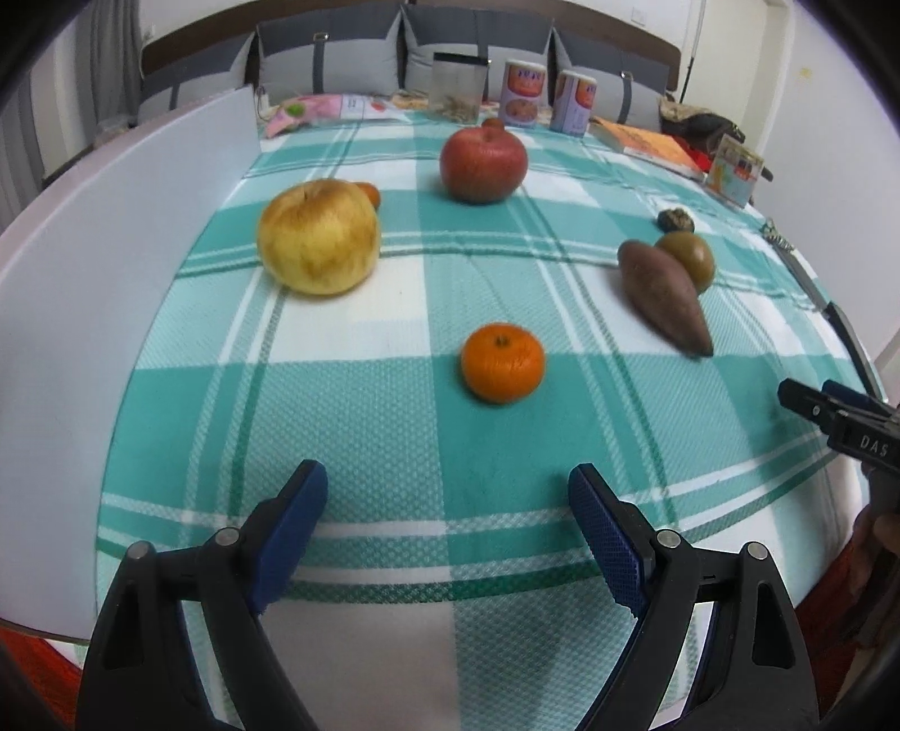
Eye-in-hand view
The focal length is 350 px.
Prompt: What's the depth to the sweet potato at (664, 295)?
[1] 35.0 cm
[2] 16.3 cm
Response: 2

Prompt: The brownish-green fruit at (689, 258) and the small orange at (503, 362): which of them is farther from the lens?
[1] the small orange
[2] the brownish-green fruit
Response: 2

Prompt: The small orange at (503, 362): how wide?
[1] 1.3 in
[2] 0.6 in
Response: 1

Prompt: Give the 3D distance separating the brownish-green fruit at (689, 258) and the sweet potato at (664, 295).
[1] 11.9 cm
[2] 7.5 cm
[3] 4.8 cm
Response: 3

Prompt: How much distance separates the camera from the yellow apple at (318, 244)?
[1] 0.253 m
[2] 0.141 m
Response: 2

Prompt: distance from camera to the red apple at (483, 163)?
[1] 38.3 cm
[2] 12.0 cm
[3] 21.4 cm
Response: 3

